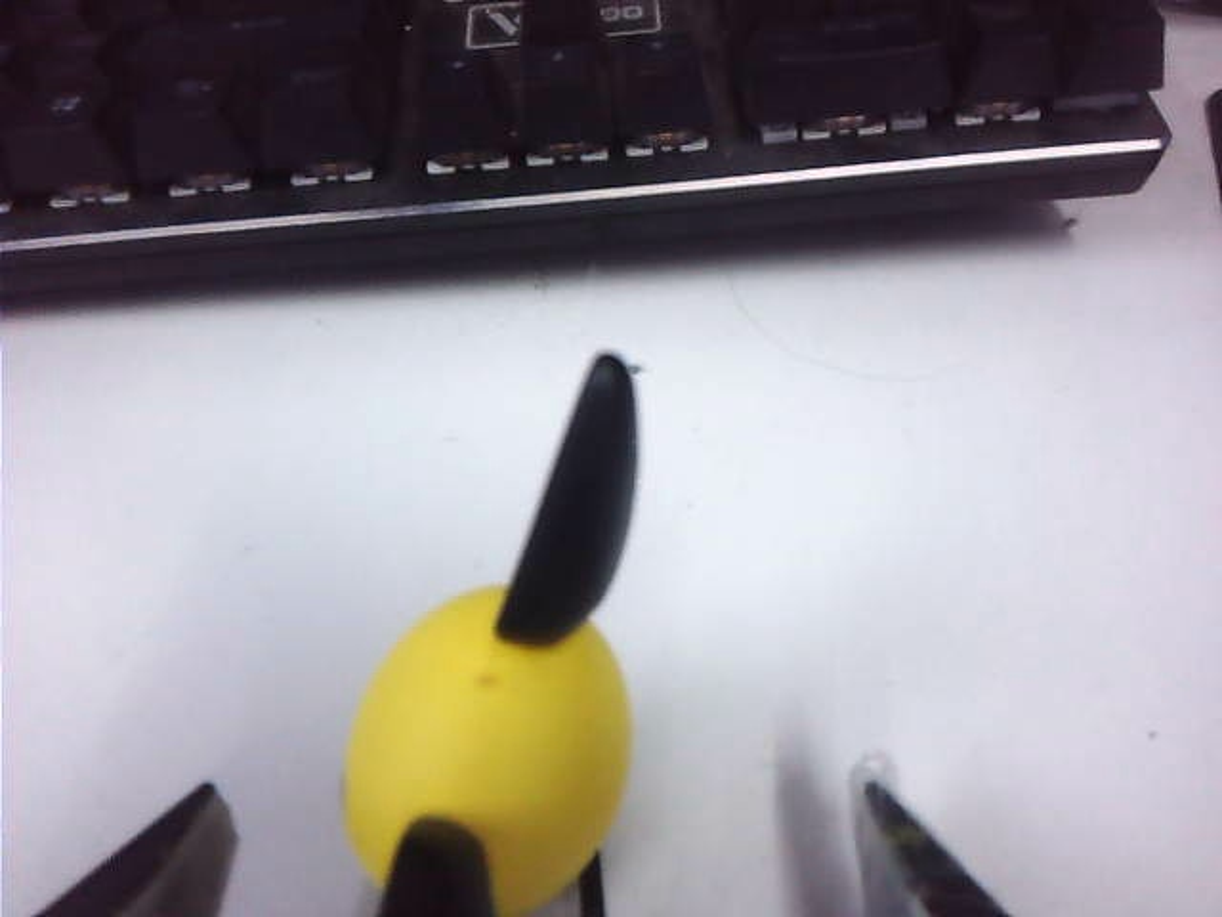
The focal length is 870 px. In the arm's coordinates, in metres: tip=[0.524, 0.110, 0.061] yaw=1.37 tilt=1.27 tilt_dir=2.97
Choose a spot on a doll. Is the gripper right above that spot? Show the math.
Doll: at (487, 763)
Spot straight below the gripper: (540, 793)
Gap right in the image ~ -0.001 m
Gap up in the image ~ -0.004 m
Image right, in the arm's axes = (cos(yaw), sin(yaw)) = (cos(1.37), sin(1.37)) = (0.199, 0.980)
Image up, in the arm's axes = (-sin(yaw), cos(yaw)) = (-0.980, 0.199)
Move = gap right * image right + gap up * image up = -0.001 * (0.199, 0.980) + (-0.004) * (-0.980, 0.199) = (0.004, -0.002) m
Goal = tip + move = (0.524, 0.110) + (0.004, -0.002) = (0.528, 0.108) m
Length of the move = sqrt(0.004**2 + (-0.002)**2) = 0.004 m
Lined up (within 0.02 m)? 0.004 < 0.02, so yes
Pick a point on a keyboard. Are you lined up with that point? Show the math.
Keyboard: at (573, 113)
Spot straight below the gripper: (540, 793)
Gap right in the image ~ -0.002 m
Gap up in the image ~ 0.120 m
Image right, in the arm's axes = (cos(yaw), sin(yaw)) = (cos(1.37), sin(1.37)) = (0.199, 0.980)
Image up, in the arm's axes = (-sin(yaw), cos(yaw)) = (-0.980, 0.199)
Move = gap right * image right + gap up * image up = -0.002 * (0.199, 0.980) + 0.120 * (-0.980, 0.199) = (-0.118, 0.022) m
Goal = tip + move = (0.524, 0.110) + (-0.118, 0.022) = (0.406, 0.132) m
Length of the move = sqrt((-0.118)**2 + 0.022**2) = 0.120 m
Lined up (within 0.02 m)? 0.120 >= 0.02, so no
